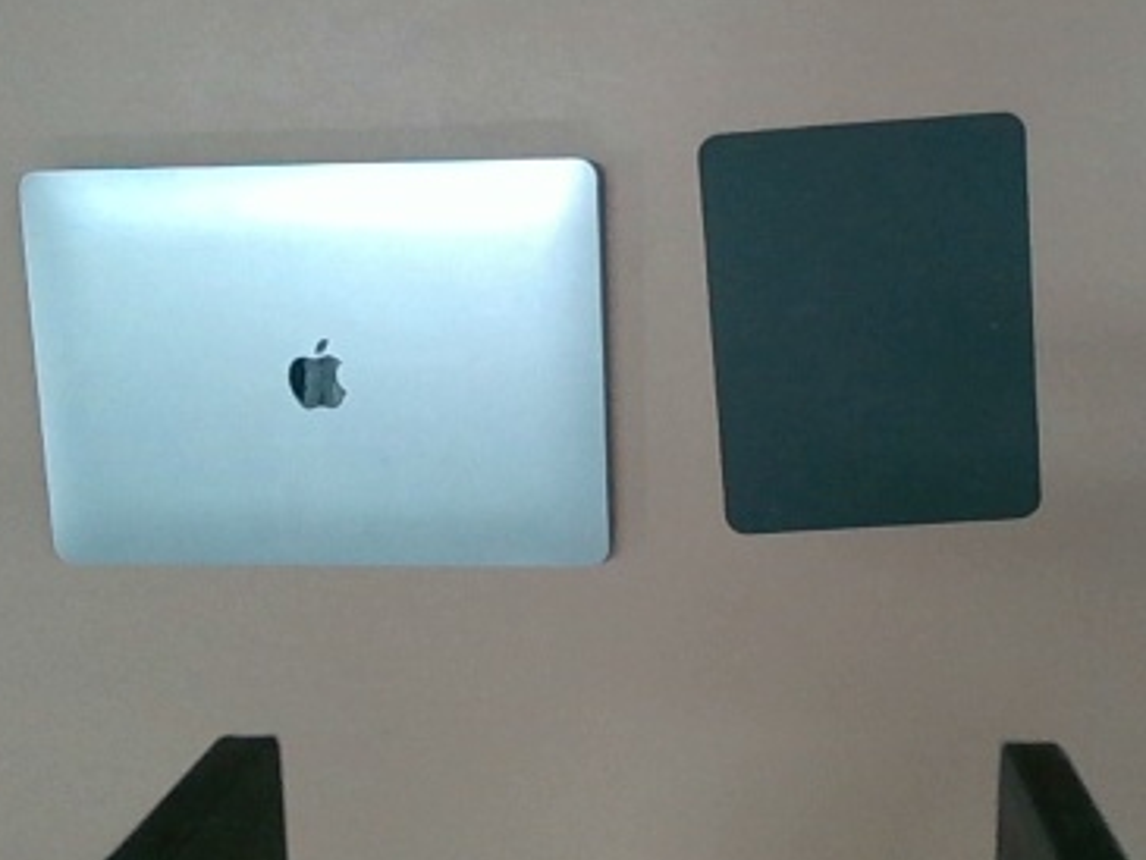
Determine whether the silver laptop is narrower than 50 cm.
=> yes
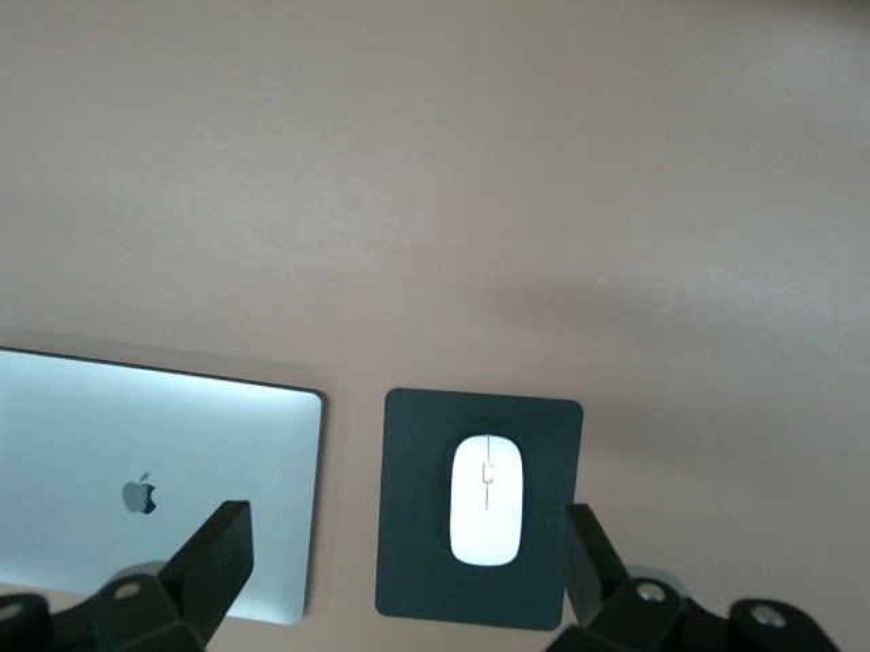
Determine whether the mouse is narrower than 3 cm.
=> no
